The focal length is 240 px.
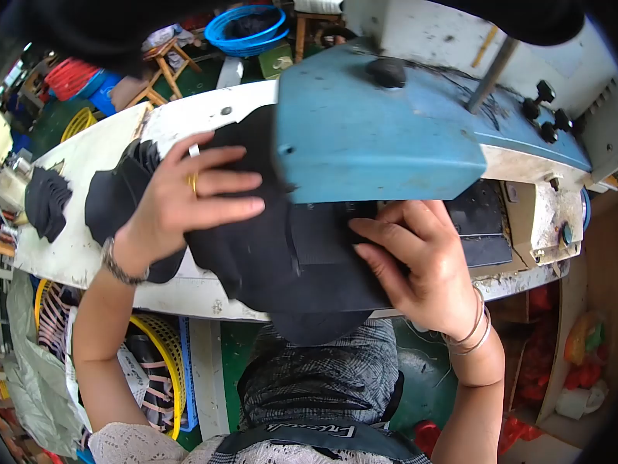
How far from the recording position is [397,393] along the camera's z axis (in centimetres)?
40.5

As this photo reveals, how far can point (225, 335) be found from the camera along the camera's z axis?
110.1 cm

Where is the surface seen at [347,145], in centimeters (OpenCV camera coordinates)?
(1.7, -3.7, 9.8)

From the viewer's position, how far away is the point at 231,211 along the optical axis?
18.9 centimetres

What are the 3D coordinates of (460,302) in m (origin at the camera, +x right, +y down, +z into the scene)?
(0.117, 0.053, 0.149)

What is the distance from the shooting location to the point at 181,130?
48.0 cm

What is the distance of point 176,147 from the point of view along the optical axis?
7.25 inches

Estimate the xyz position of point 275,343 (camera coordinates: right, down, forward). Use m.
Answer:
(-0.067, 0.232, 0.453)

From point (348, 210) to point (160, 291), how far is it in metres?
0.395

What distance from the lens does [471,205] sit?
20.4 centimetres

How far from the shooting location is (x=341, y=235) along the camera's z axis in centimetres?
20.9

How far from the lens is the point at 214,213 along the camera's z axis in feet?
0.584

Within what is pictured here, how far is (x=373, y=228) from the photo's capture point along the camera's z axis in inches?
6.92
